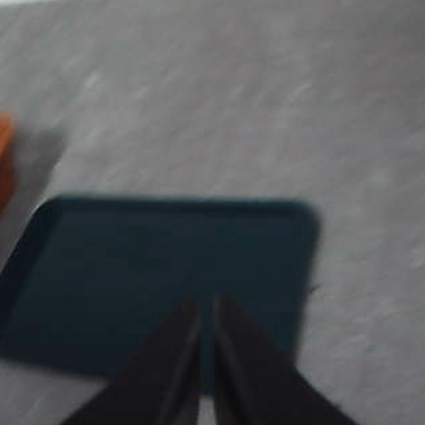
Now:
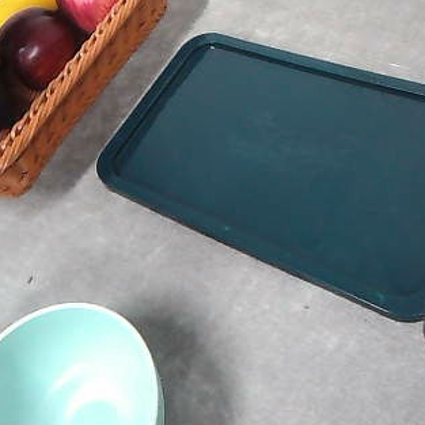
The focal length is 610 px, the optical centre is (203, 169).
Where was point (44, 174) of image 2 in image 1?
out of view
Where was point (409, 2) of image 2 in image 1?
[216, 137]
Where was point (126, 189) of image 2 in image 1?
[2, 352]
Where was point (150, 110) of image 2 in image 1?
[13, 276]
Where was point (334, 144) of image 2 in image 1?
[177, 265]
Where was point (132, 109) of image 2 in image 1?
out of view
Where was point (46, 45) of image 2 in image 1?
out of view
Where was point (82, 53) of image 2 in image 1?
out of view
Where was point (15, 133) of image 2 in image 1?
out of view
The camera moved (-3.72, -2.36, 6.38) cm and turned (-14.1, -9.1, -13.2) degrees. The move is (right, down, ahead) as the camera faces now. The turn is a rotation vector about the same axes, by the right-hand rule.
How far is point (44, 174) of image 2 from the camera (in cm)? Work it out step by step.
Same point in image 1: out of view, so can't triangulate
Depth by eye ≈ 49.4 cm
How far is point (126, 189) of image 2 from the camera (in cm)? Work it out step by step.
Same point in image 1: (2, 352)
Lens distortion: small
With the camera's turn undone = (2, 352) rotated by (14.1, 9.1, 13.2) degrees = (92, 158)
Shift in x = 92 - 126 = -34 px
Pixels from centre = 92 - 203 = -111 px
Depth = (focal length * move right - pixels from centre * move ahead) / shift = (610 * (-3.72) - (-111) * 6.38) / (-34) = (-2269.2 - (-708.18)) / (-34) = -1561.02 / (-34) = 45.9 cm
